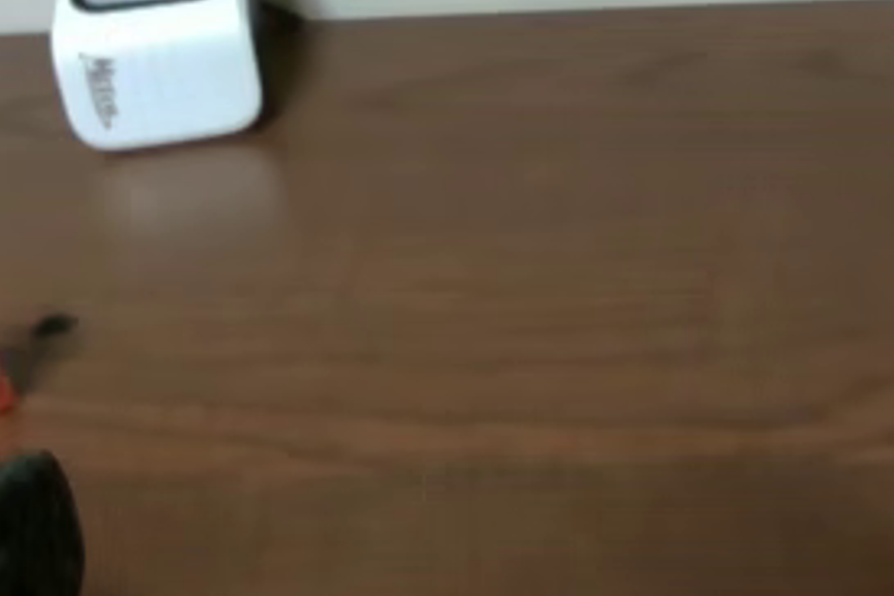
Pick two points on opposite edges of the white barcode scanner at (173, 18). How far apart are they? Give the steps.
Actual size: about 8.7 cm
Edge pixels: (53, 35), (254, 8)
Apparent size = sqrt((254 - 53)^2 + (35 - 8)^2) = 203 px
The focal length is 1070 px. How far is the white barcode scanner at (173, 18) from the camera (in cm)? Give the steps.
Distance = focal length * actual size / apparent size = 1070 * 8.7 / 203 = 45.9 cm
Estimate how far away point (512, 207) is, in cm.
43.5
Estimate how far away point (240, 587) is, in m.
0.285
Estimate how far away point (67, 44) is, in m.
0.465
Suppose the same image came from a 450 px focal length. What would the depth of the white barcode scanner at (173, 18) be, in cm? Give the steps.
Distance = focal length * actual size / apparent size = 450 * 8.7 / 203 = 19.3 cm
